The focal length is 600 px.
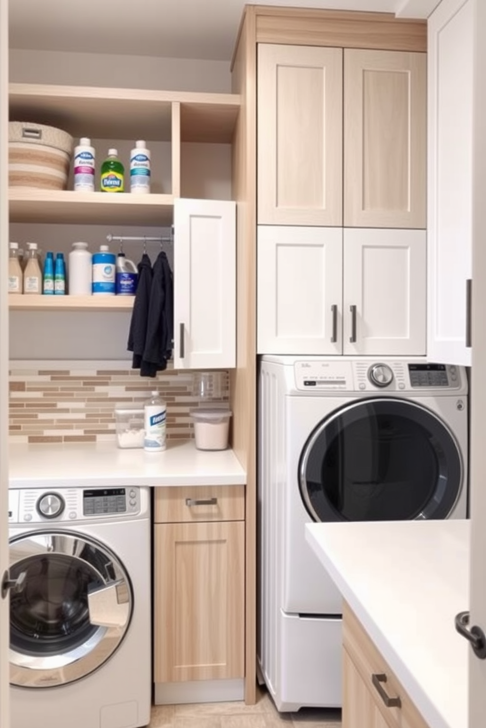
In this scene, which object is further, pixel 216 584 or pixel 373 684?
pixel 216 584

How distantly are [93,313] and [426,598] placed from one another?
2.04m

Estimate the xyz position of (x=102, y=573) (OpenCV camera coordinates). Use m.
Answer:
(-0.47, 0.71, 2.03)

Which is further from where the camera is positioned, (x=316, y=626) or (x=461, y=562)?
(x=316, y=626)

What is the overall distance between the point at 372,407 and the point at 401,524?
0.56 metres

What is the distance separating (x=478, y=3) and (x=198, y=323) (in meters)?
1.78

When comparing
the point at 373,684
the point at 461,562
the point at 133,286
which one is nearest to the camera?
the point at 373,684

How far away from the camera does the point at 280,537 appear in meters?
2.03

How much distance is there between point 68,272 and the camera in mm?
2541

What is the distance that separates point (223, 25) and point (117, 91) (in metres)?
0.50

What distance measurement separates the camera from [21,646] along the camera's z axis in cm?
202

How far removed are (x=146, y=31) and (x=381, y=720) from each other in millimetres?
2477

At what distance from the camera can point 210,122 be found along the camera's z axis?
252cm

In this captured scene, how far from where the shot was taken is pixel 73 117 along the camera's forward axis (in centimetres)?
247

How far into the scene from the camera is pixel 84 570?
206 cm

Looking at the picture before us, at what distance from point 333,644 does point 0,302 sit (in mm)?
1651

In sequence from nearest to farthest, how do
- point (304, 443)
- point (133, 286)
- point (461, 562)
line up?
point (461, 562) → point (304, 443) → point (133, 286)

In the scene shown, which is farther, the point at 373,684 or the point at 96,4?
the point at 96,4

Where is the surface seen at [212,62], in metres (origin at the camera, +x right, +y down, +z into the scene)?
(-0.14, -1.36, 2.72)

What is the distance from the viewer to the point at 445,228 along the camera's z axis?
2006 mm

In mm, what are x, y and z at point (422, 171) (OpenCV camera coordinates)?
(658, -704, 2209)

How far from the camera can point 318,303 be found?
2.19 m

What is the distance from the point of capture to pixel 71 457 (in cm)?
239
